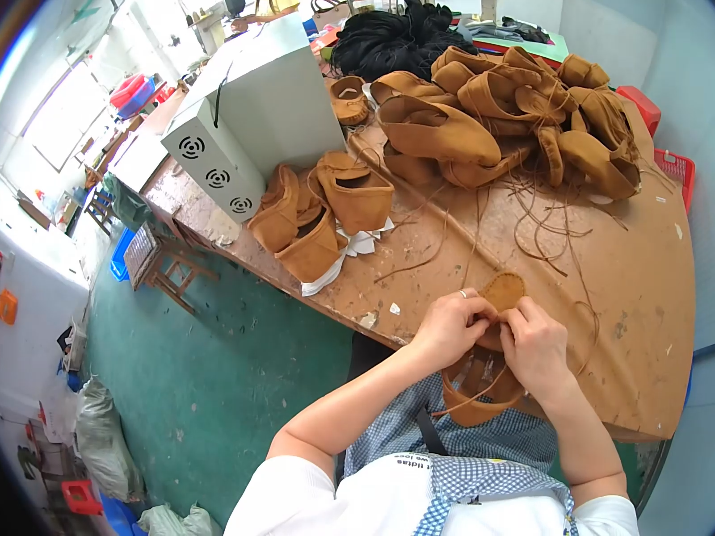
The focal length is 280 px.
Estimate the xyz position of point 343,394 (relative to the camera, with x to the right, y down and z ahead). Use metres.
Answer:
(-0.020, 0.159, 0.321)

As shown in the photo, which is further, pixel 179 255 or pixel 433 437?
pixel 179 255

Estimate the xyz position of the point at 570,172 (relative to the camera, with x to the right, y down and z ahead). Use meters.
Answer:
(0.430, -0.199, 0.411)

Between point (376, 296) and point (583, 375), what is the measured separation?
0.370m

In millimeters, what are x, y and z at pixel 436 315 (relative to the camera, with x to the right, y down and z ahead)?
(95, 57, 319)

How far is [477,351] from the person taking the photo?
1.208ft

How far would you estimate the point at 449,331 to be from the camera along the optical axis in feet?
0.987

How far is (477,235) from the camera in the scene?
43.9cm

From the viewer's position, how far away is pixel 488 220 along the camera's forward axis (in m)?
0.447

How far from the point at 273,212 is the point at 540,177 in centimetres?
51.4

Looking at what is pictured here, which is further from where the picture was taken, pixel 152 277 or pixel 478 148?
pixel 152 277

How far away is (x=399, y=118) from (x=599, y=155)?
15.90 inches

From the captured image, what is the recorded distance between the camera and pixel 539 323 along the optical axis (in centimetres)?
25.5

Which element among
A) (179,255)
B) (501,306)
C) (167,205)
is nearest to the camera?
(501,306)

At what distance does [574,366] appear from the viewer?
30.2 centimetres

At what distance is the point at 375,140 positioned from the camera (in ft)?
1.934

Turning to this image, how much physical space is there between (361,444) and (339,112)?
0.722 meters

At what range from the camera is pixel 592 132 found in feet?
1.297

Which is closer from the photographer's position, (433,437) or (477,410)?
(477,410)

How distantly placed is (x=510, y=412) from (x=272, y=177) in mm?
697

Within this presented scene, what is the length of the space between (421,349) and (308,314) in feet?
3.106

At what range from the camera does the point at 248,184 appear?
514mm

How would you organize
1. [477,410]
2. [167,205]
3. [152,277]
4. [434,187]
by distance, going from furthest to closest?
[152,277], [167,205], [434,187], [477,410]
